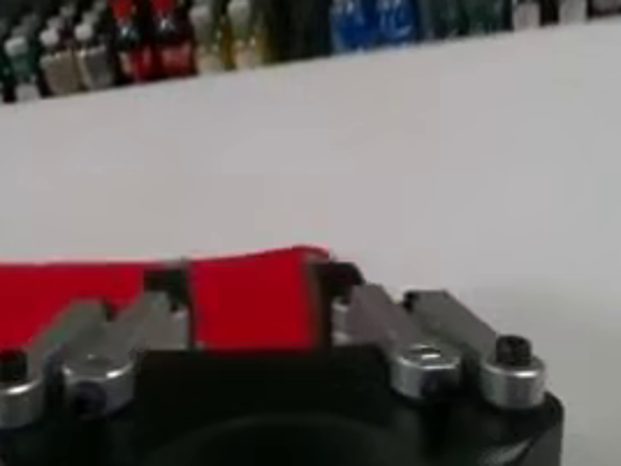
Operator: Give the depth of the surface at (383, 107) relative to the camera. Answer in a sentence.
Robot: I'd say 0.463 m.
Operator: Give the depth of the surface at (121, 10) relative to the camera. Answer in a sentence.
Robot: I'd say 1.350 m.
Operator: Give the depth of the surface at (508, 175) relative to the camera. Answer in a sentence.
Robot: I'd say 0.391 m.
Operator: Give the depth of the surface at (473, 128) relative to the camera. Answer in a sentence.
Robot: I'd say 0.430 m.
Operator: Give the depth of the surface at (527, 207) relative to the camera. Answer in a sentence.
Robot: I'd say 0.366 m.
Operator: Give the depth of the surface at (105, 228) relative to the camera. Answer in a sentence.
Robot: I'd say 0.412 m.
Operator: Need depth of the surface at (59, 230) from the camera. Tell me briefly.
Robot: 0.417 m, roughly.
